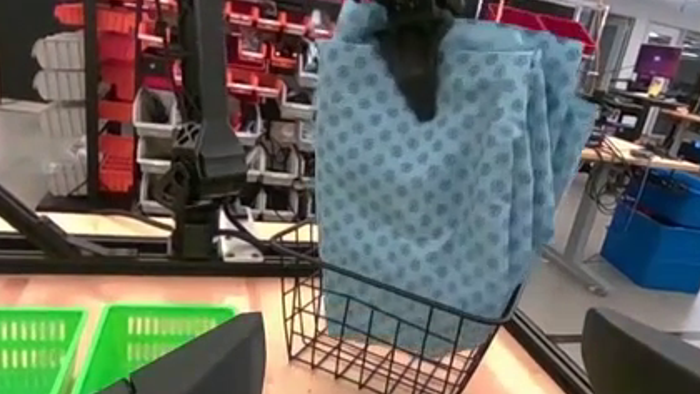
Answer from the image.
Please identify which of the point at (12, 281) and the point at (115, 29) is nearest the camera. Answer in a sentence. Checking the point at (12, 281) against the point at (115, 29), the one with less depth is the point at (12, 281).
How much distance lies between the point at (335, 64) and the point at (687, 333), point to point in mm? Answer in a sentence. distance from the point at (335, 64) to the point at (687, 333) is roughly 2642 mm
is the point at (454, 75) closer than 200 mm to the camera
True or false? false
whats closer to the camera the point at (335, 64) or the point at (497, 369)
Answer in a sentence. For the point at (335, 64) versus the point at (497, 369), closer to the camera is the point at (335, 64).
What's the depth of the point at (687, 333) in this frame in mm? Answer in a sentence. Looking through the camera, the point at (687, 333) is about 2393 mm away.
Work out how far the point at (689, 166) is from the camera's viewpoint. I need it in mm. Answer in a sentence. The distance from the camera to the point at (689, 166) comes out to 2645 mm.
